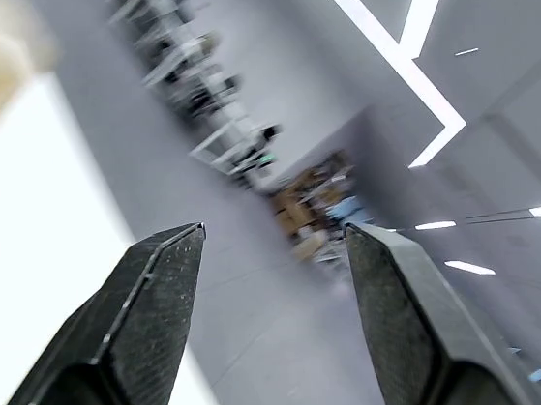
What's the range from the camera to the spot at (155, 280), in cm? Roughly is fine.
around 7 cm
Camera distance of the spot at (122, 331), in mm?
around 57 mm
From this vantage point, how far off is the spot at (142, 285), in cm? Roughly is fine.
around 6 cm
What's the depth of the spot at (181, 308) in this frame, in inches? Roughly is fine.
around 3 in
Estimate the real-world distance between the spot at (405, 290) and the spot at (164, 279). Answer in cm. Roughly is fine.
around 5 cm
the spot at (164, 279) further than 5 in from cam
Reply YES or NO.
NO
